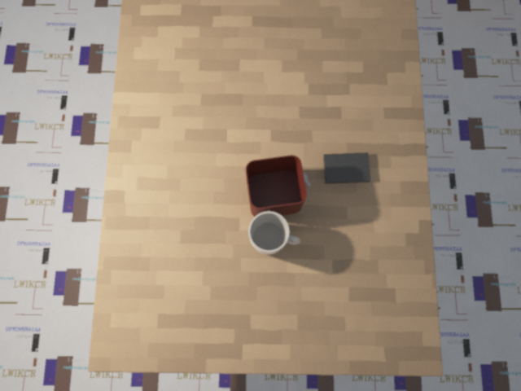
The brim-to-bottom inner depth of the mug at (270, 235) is 10.5 centimeters.
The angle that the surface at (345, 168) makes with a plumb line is 90 deg.
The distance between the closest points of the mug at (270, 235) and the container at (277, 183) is 0.6 centimeters.
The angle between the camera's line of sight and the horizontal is 77 deg.
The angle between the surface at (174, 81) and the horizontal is 0 deg.
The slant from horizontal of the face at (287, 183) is 0 deg.
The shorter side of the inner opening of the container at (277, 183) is 11.3 centimeters.
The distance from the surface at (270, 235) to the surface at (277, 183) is 13.8 centimeters.
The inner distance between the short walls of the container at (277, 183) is 12.8 centimeters.
